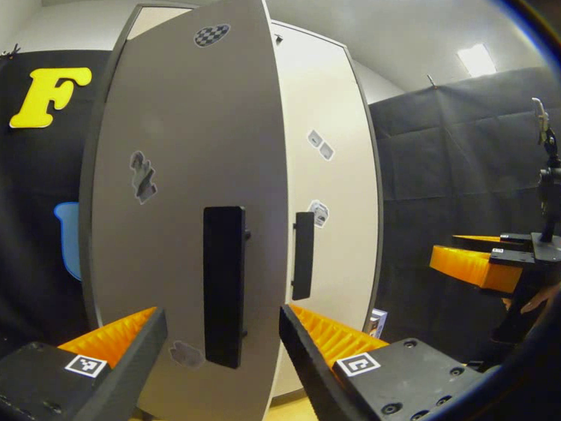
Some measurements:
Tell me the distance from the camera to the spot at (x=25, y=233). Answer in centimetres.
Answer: Roughly 43.2 cm.
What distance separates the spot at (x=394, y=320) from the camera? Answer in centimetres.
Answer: Roughly 105.7 cm.
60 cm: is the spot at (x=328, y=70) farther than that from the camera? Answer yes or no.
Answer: No.
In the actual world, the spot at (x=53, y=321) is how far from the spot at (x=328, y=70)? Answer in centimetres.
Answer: Roughly 119.8 cm.
